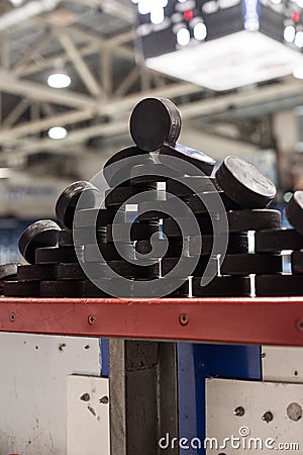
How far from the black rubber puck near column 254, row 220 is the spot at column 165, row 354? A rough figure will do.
32 cm
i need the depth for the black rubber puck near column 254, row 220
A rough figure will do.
132 cm
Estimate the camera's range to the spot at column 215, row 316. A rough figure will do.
121 cm
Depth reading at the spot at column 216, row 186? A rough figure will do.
138 cm
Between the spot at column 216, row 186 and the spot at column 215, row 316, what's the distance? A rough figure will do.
23 cm
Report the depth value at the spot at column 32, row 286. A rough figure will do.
152 cm
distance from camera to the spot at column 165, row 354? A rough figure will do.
155 cm
